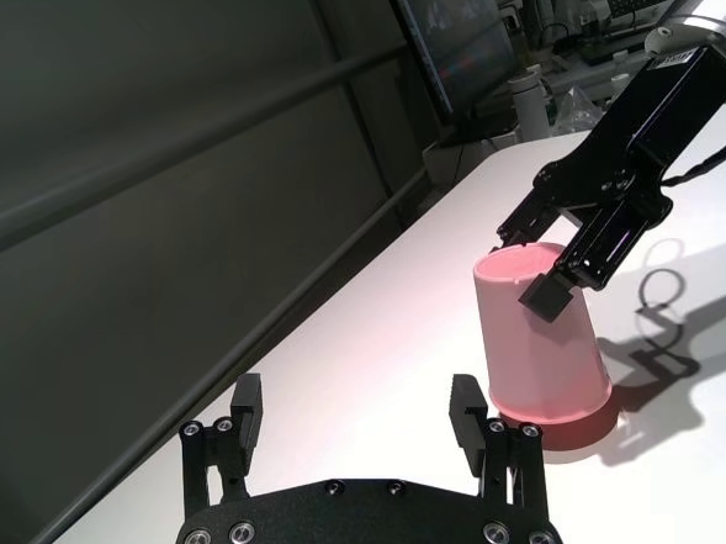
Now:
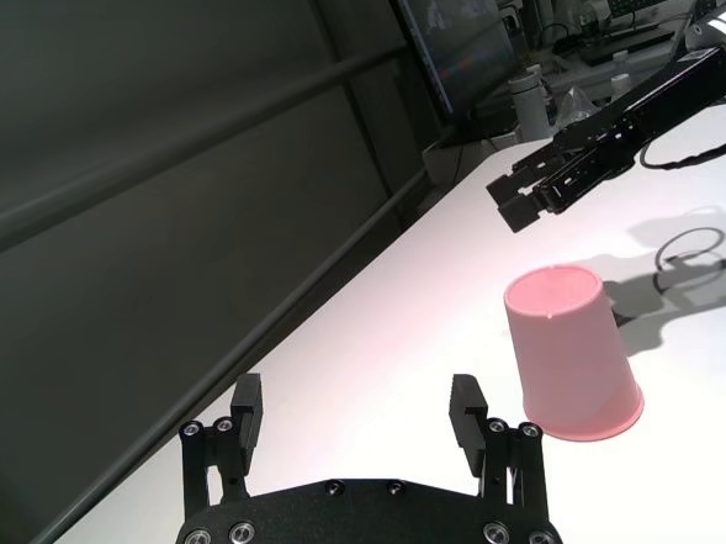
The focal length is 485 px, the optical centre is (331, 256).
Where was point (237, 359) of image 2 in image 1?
[237, 359]
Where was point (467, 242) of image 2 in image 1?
[467, 241]
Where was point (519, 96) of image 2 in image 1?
[519, 96]
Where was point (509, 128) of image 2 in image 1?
[509, 128]
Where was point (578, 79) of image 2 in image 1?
[578, 79]
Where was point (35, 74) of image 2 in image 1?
[35, 73]
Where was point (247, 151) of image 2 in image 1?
[247, 150]
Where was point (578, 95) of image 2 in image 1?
[578, 95]
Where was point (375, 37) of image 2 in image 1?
[375, 37]
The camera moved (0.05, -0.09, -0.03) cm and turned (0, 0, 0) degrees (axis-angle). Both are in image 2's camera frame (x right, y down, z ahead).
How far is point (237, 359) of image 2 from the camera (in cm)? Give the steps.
Match in image 1: (237, 359)
Lens distortion: small
Corrected for the turn = (237, 359) rotated by (0, 0, 0) degrees = (237, 359)
Shift in x = 237 − 237 = 0 px, too small to triangulate
Depth by eye ≈ 83.1 cm
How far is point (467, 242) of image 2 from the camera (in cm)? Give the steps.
Match in image 1: (467, 241)
Lens distortion: small
Corrected for the turn = (467, 241) rotated by (0, 0, 0) degrees = (467, 241)
Shift in y = 241 − 242 = -1 px, too small to triangulate
Depth by eye ≈ 57.2 cm
